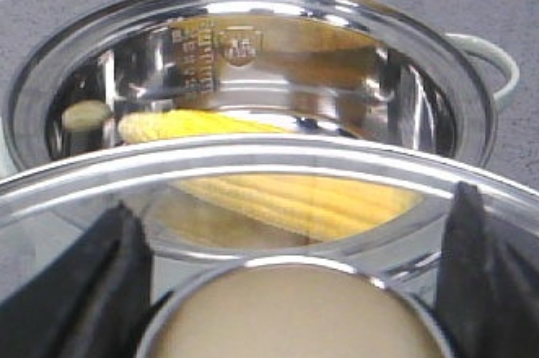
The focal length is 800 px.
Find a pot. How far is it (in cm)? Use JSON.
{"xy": [300, 57], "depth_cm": 49.4}
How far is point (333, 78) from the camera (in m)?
0.49
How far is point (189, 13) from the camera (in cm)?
48.2
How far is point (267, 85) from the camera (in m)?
0.50
